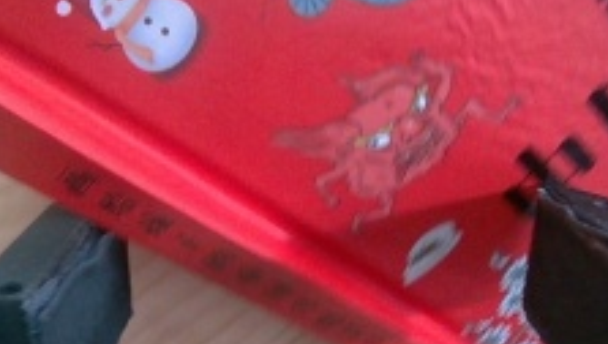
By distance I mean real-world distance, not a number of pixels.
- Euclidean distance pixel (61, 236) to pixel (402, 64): 54 mm.
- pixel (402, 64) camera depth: 87 mm.
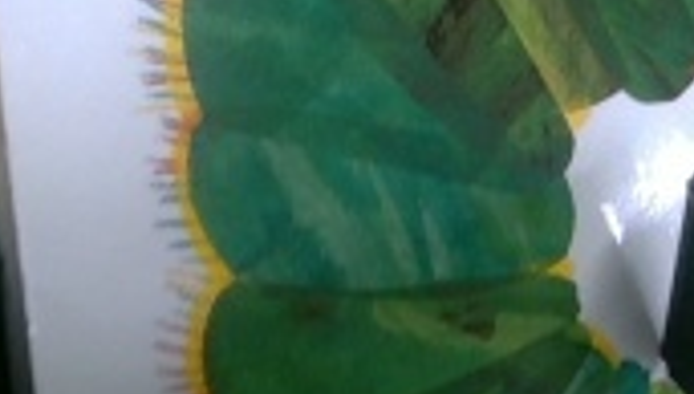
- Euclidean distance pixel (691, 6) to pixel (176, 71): 62 mm.
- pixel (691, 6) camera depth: 103 mm.
